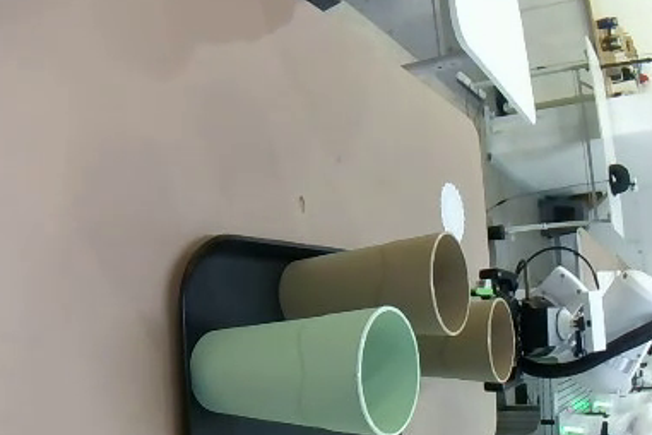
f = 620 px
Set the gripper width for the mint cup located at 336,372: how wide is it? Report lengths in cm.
about 7.2 cm
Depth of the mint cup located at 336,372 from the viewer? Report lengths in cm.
about 37.9 cm
